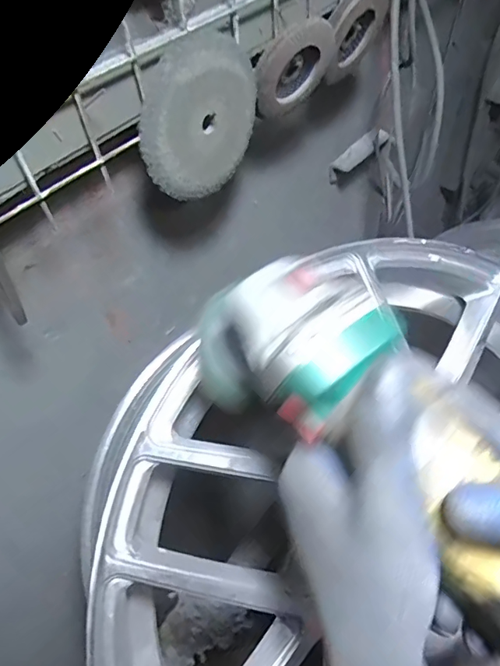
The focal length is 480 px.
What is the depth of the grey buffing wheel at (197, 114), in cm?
40.1
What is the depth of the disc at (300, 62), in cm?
44.8
